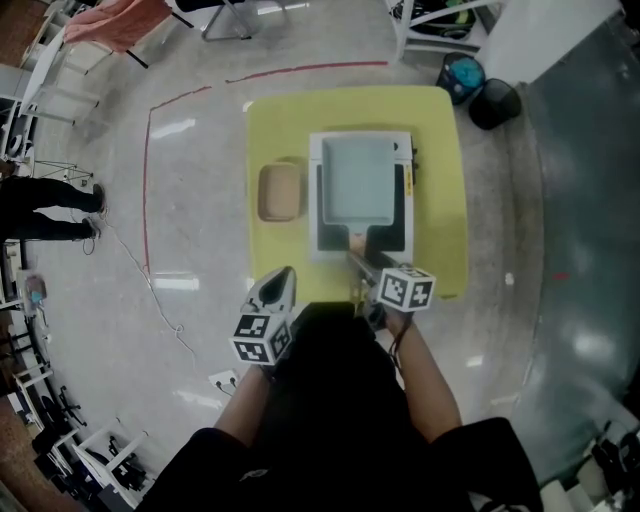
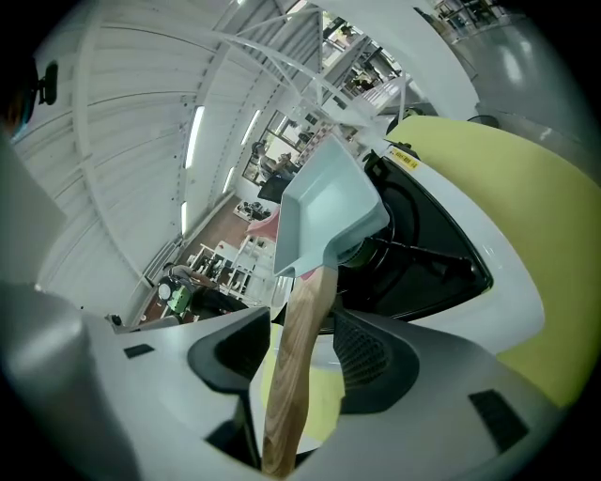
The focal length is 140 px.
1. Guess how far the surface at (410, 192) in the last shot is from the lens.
0.12 meters
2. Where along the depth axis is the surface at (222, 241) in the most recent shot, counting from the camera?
4.43 meters
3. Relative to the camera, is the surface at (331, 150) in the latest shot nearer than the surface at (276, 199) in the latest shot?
yes
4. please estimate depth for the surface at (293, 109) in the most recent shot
3.72 meters
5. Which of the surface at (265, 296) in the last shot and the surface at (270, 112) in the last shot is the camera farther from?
the surface at (270, 112) in the last shot
